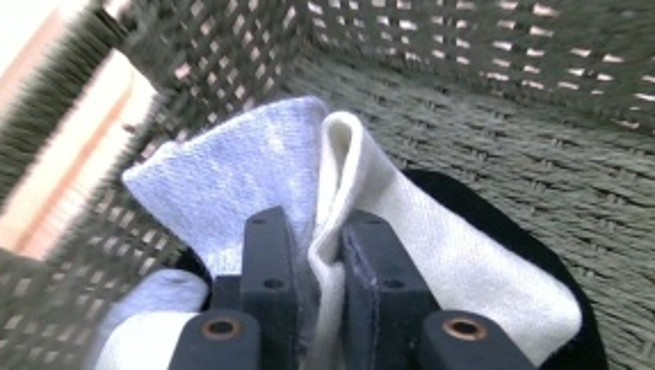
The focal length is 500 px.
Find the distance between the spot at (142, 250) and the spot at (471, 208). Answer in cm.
14.2 centimetres
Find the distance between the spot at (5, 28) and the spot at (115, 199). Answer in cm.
22.4 centimetres
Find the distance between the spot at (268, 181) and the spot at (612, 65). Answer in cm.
13.7 centimetres
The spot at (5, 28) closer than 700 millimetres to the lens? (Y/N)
Y
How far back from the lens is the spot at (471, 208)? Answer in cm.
20.5 centimetres
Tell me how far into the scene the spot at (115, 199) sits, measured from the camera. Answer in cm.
18.8 centimetres
